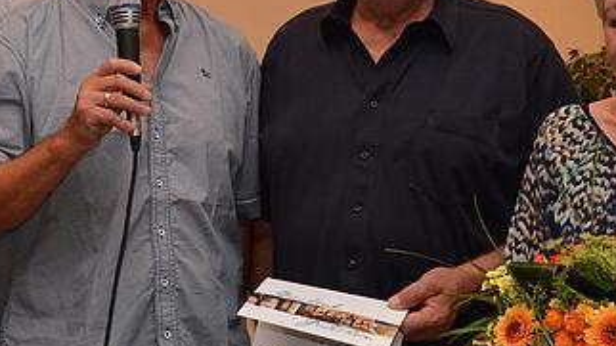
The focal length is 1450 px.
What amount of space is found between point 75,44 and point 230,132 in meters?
0.29

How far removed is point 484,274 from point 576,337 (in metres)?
0.42

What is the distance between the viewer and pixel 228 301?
242cm

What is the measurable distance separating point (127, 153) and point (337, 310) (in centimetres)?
44

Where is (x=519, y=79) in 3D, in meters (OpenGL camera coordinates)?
(0.35, 0.16, -2.42)

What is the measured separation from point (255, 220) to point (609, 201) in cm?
71

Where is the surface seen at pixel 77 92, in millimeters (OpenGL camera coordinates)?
(-358, 126, -2312)

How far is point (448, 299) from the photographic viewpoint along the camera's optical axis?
2.25 meters

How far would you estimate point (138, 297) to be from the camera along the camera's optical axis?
231cm

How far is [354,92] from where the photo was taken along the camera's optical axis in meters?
2.43

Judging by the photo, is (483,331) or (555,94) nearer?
(483,331)

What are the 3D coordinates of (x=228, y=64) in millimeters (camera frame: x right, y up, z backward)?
(-136, 189, -2531)

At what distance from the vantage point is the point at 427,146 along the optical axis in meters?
2.34

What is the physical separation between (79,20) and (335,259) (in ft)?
1.88

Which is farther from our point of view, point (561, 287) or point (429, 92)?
point (429, 92)

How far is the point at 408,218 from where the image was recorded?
233cm

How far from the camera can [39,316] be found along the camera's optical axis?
7.59 ft

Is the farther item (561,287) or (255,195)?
(255,195)

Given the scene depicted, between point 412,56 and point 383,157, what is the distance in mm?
194

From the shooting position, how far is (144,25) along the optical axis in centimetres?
247

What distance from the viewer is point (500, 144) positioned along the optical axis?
2372 mm
